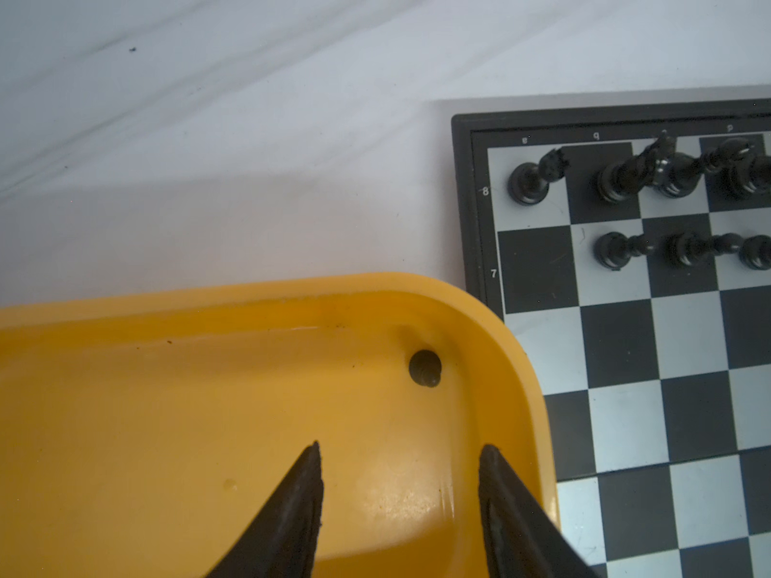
Suppose the photo fades out column by column, beginning on the left. Is the yellow tray @ x=143, y=309 gone before the middle of the picture? -> yes
Would pulling the yellow tray @ x=143, y=309 to the left bring it closer to the centre of the photo? -> no
